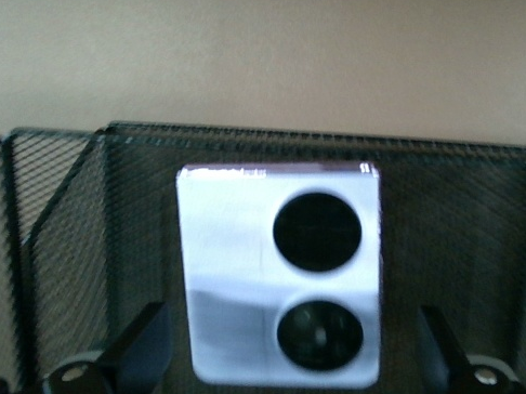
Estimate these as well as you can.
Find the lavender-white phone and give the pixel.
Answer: (283, 273)
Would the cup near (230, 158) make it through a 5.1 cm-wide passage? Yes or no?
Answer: Not in this picture
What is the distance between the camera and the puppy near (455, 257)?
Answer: No puppy in this image
